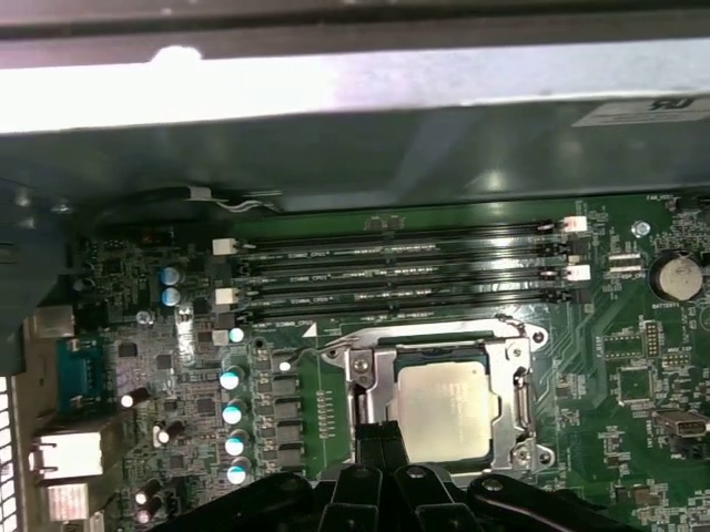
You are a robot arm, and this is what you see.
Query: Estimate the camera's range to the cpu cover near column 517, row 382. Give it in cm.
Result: 19.4 centimetres.
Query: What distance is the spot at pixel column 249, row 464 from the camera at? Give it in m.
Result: 0.195 metres.
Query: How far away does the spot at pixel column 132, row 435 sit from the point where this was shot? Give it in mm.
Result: 193 millimetres.
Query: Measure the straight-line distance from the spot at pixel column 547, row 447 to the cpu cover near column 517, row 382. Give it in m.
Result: 0.036 metres.
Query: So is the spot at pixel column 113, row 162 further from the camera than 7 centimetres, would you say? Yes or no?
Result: Yes.
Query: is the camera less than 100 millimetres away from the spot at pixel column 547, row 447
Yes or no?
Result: No.
